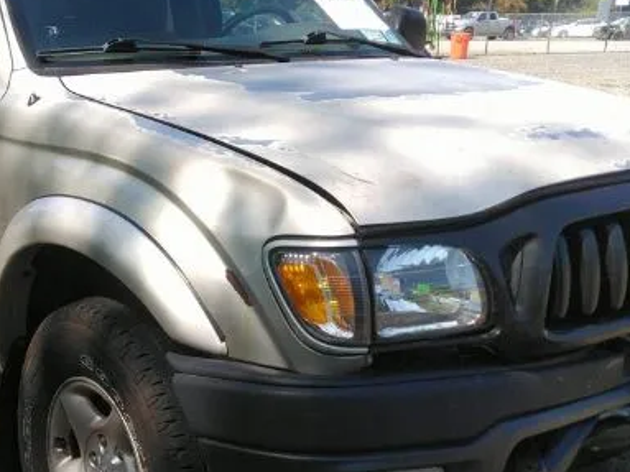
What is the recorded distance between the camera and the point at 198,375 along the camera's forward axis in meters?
2.24

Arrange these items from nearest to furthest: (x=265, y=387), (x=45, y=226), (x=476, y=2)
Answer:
(x=265, y=387)
(x=45, y=226)
(x=476, y=2)

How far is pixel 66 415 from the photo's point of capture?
2.70 metres

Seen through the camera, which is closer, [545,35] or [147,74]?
[147,74]

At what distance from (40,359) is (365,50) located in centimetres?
173

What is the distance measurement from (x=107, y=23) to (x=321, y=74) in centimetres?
69

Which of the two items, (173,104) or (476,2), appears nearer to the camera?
(173,104)

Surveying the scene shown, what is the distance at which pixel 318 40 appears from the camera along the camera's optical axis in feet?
12.4

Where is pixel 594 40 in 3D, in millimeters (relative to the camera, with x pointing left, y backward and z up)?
(-10723, -44562, 7529)

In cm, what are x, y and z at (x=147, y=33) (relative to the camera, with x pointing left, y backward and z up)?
(53, -344, 64)

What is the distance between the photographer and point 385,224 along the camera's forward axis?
223cm

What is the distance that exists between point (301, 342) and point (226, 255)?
0.81 ft

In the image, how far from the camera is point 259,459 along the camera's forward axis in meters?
2.18

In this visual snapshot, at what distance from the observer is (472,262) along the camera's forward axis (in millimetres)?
2279

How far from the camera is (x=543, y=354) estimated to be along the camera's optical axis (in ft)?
7.74

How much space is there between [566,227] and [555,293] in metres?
0.15

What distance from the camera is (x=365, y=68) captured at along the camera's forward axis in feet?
11.4

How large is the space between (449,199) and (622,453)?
0.82 metres

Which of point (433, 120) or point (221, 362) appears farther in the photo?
point (433, 120)

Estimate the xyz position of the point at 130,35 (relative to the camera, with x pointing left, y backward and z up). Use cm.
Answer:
(58, -338, 63)

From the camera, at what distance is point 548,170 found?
8.12 ft

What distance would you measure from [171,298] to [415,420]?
57 centimetres

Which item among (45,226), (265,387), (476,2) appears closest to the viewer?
(265,387)
